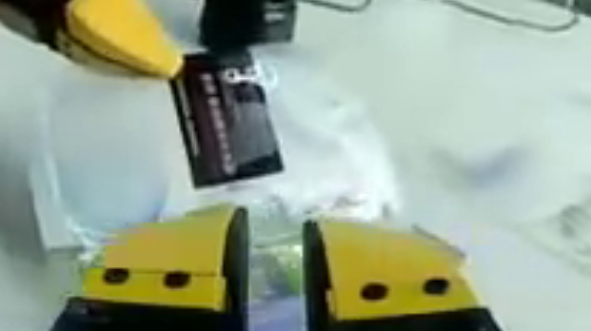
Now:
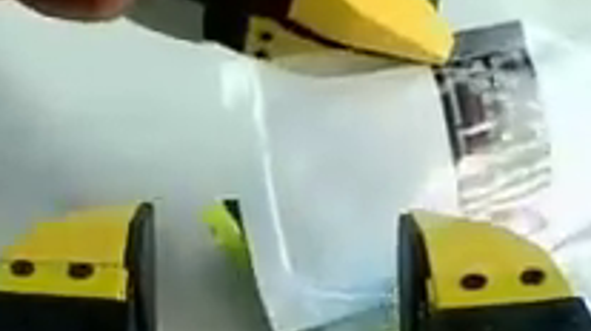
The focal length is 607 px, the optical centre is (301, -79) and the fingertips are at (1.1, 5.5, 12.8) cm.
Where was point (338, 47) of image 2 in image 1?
[102, 57]
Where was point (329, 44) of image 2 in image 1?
[97, 55]
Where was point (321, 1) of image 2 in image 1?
[80, 27]
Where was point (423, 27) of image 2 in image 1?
[155, 50]
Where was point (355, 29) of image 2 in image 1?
[107, 48]
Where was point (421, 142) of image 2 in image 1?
[167, 130]
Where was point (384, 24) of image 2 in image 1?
[122, 46]
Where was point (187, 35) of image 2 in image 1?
[30, 38]
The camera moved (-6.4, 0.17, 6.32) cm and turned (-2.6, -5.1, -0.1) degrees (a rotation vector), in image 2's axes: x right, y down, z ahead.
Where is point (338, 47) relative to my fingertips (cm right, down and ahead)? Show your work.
In image 1: (102, 57)
Lens distortion: too large to triangulate
Estimated depth ~ 14.9 cm
Right of the camera = (x - centre x) * depth / focal length = (338 - 301) * 14.9 / 607 = 0.9 cm
Down from the camera = (y - centre y) * depth / focal length = (47 - (-79)) * 14.9 / 607 = 3.1 cm
From the fingertips = (right, down, depth) - fingertips = (0.9, 3.1, 14.9) - (1.1, 5.5, 12.8) = (-0.2, -2.4, 2.1) cm
Between the fingers? no
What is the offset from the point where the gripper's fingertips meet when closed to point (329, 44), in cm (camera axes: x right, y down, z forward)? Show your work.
In image 1: (97, 55)
Lens distortion: too large to triangulate
Estimated depth ~ 14.9 cm
Right of the camera = (x - centre x) * depth / focal length = (329 - 301) * 14.9 / 607 = 0.7 cm
Down from the camera = (y - centre y) * depth / focal length = (44 - (-79)) * 14.9 / 607 = 3.0 cm
From the fingertips = (right, down, depth) - fingertips = (0.7, 3.0, 14.9) - (1.1, 5.5, 12.8) = (-0.4, -2.5, 2.1) cm
Between the fingers? no
